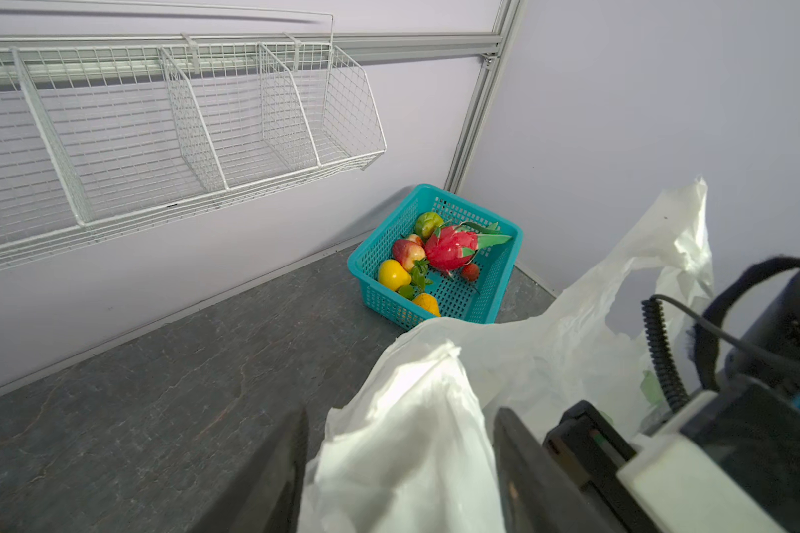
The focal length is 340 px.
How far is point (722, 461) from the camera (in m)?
0.09
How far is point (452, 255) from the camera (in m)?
0.70
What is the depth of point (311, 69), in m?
0.49
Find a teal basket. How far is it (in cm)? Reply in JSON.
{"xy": [467, 300], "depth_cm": 71.2}
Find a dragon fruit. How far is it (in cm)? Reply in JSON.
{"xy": [454, 243], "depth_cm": 69.8}
